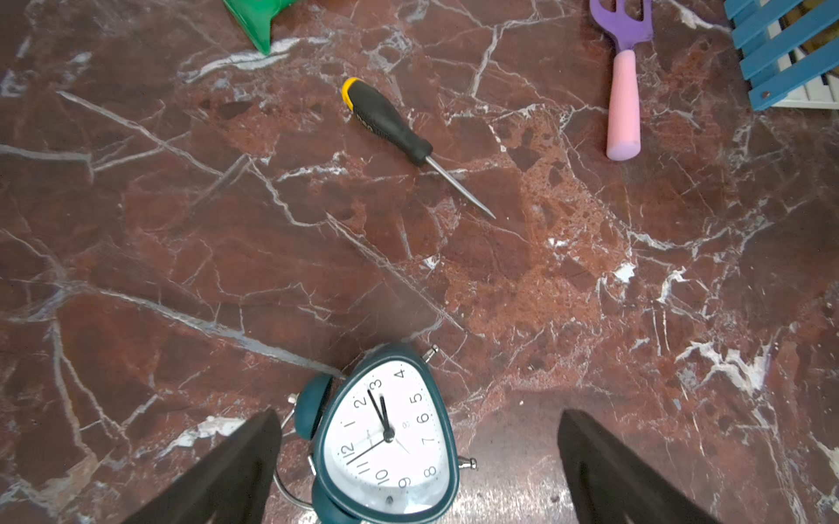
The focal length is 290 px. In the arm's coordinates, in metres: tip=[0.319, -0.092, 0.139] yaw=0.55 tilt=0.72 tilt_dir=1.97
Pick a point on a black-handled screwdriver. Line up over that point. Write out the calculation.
Black-handled screwdriver: pixel (386, 120)
Spot straight below the gripper: (400, 387)
Gap right in the image ≈ -0.011 m
Gap up in the image ≈ 0.184 m
Image right, in the arm's axes = (cos(yaw), sin(yaw)) = (cos(0.55), sin(0.55)) = (0.853, 0.523)
Image up, in the arm's axes = (-sin(yaw), cos(yaw)) = (-0.523, 0.853)
Move = gap right × image right + gap up × image up = -0.011 × (0.853, 0.523) + 0.184 × (-0.523, 0.853) = (-0.106, 0.151) m
New position = tip + move = (0.319, -0.092) + (-0.106, 0.151) = (0.213, 0.059) m
Length of the move = √((-0.106)² + 0.151²) = 0.184 m
Lined up already (within 0.02 m)? 0.184 ≥ 0.02, so no
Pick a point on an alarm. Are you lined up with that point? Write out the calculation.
Alarm: pixel (386, 435)
Spot straight below the gripper: (400, 387)
Gap right in the image ≈ -0.008 m
Gap up in the image ≈ -0.024 m
Image right, in the arm's axes = (cos(yaw), sin(yaw)) = (cos(0.55), sin(0.55)) = (0.853, 0.523)
Image up, in the arm's axes = (-sin(yaw), cos(yaw)) = (-0.523, 0.853)
Move = gap right × image right + gap up × image up = -0.008 × (0.853, 0.523) + (-0.024) × (-0.523, 0.853) = (0.006, -0.025) m
New position = tip + move = (0.319, -0.092) + (0.006, -0.025) = (0.325, -0.117) m
Length of the move = √(0.006² + (-0.025)²) = 0.026 m
Lined up (within 0.02 m)? 0.026 ≥ 0.02, so no
